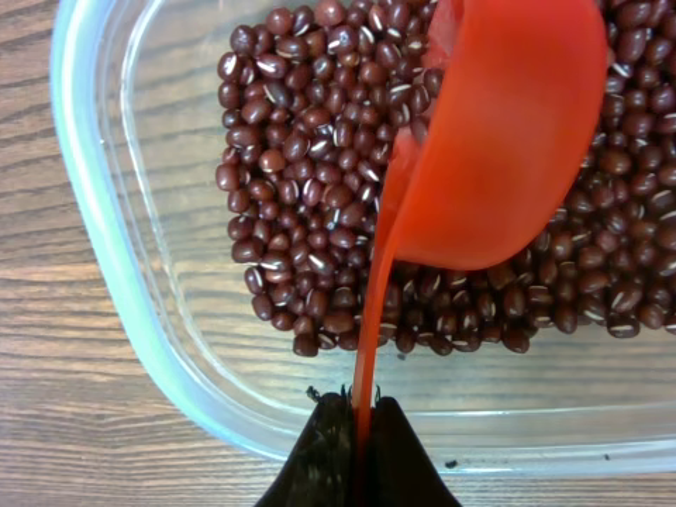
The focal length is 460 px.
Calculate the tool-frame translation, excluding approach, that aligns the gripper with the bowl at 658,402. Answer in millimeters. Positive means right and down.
[107, 50]
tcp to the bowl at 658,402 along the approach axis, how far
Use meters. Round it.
0.06
